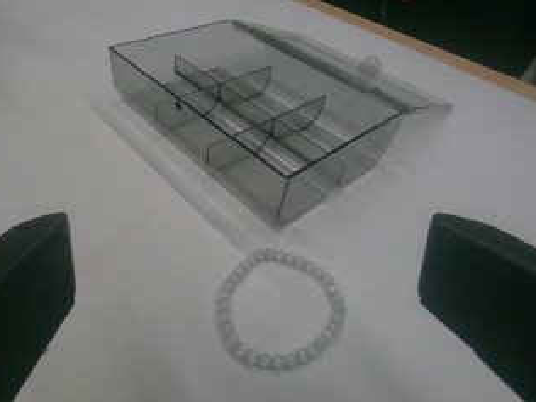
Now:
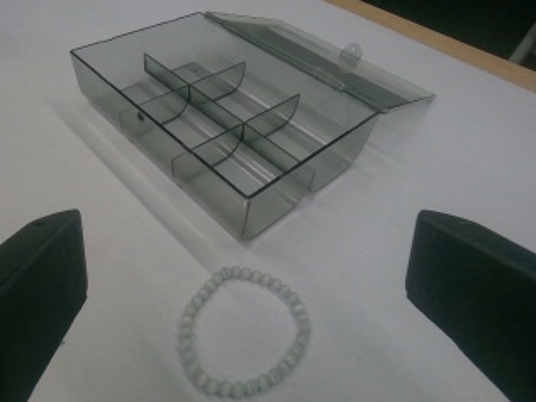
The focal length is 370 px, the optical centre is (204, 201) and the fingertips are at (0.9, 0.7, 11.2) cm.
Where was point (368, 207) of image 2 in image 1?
[394, 202]
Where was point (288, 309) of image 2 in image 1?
[322, 290]
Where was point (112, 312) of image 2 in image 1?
[149, 287]
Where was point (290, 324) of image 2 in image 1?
[325, 304]
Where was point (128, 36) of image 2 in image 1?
[162, 37]
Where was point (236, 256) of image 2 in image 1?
[269, 240]
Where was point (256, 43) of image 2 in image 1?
[284, 49]
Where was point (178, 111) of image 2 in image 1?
[208, 108]
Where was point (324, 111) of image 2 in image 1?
[349, 112]
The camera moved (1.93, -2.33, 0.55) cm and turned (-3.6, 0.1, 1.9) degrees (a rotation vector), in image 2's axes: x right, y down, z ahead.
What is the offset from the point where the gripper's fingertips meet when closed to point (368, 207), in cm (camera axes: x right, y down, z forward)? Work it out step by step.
Match in image 1: (394, 202)
Lens distortion: small
Corrected for the turn = (394, 202) rotated by (3.6, -0.1, -1.9) degrees = (393, 172)
Shift in y = 172 − 207 = -35 px
Pixels from centre = 172 − 201 = -29 px
Depth = (focal length × move down − pixels from centre × move ahead) / shift = (370 × (-2.33) − (-29) × 0.55) / (-35) = (-862.1 − (-15.95)) / (-35) = -846.15 / (-35) = 24.2 cm
Right of the camera = (x − centre x) × depth / focal length = (368 − 204) × 24.2 / 370 = 10.7 cm
Down from the camera = (y − centre y) × depth / focal length = (207 − 201) × 24.2 / 370 = 0.4 cm
Offset = (right, down, depth) − fingertips = (10.7, 0.4, 24.2) − (0.9, 0.7, 11.2) = (9.8, -0.3, 13.0) cm
If I closed now, would that point be between the fingertips? no
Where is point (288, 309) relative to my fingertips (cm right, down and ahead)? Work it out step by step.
Match in image 1: (322, 290)
Lens distortion: small
Corrected for the turn = (322, 290) rotated by (3.6, -0.1, -1.9) degrees = (322, 262)
Shift in y = 262 − 309 = -47 px
Pixels from centre = 262 − 201 = 61 px
Depth = (focal length × move down − pixels from centre × move ahead) / shift = (370 × (-2.33) − 61 × 0.55) / (-47) = (-862.1 − 33.55) / (-47) = -895.65 / (-47) = 19.1 cm
Right of the camera = (x − centre x) × depth / focal length = (288 − 204) × 19.1 / 370 = 4.3 cm
Down from the camera = (y − centre y) × depth / focal length = (309 − 201) × 19.1 / 370 = 5.6 cm
Offset = (right, down, depth) − fingertips = (4.3, 5.6, 19.1) − (0.9, 0.7, 11.2) = (3.4, 4.9, 7.9) cm
If I closed now, would that point be between the fingertips? no
